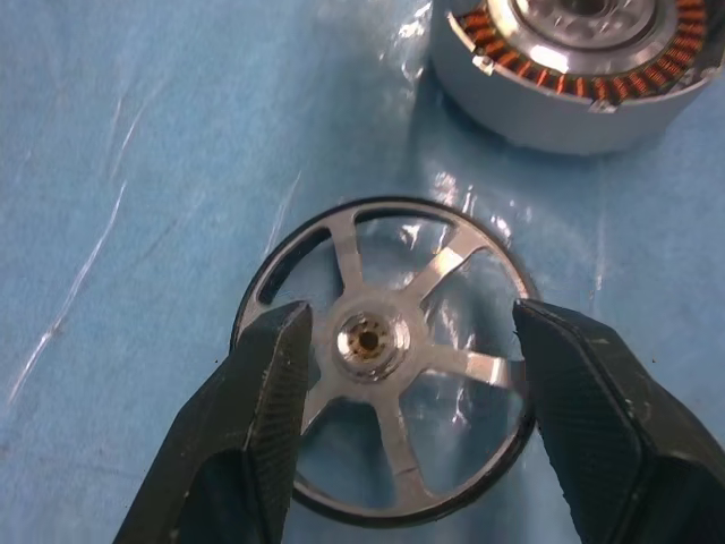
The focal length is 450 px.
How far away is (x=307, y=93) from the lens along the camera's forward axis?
16.4 centimetres

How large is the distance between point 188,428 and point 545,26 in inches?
5.84

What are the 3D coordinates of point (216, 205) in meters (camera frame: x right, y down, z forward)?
(-0.051, -0.024, 0.153)

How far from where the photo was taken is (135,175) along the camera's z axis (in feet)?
0.52

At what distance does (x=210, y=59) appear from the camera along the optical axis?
0.17m

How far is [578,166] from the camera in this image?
152mm

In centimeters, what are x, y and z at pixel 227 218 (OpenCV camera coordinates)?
(-4.7, -2.0, 15.1)

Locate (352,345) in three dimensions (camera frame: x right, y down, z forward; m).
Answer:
(-0.003, 0.017, 0.110)

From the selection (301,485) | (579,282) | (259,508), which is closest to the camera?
(259,508)

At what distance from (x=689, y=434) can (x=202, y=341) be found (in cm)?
12.5

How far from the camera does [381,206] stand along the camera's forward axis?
0.12 m

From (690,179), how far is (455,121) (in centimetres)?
8.1

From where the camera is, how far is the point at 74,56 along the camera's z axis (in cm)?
17.2

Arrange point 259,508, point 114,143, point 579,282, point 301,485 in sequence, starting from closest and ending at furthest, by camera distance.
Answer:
point 259,508
point 301,485
point 579,282
point 114,143

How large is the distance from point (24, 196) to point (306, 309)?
0.414 ft

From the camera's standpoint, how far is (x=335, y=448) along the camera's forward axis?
12.4 cm

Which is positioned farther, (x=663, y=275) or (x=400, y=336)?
(x=663, y=275)

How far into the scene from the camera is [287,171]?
155 mm

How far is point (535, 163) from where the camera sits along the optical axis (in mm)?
153

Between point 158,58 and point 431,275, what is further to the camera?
point 158,58

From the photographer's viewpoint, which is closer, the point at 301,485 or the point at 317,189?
the point at 301,485

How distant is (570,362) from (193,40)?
0.578 feet

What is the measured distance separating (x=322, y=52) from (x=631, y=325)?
0.14 meters
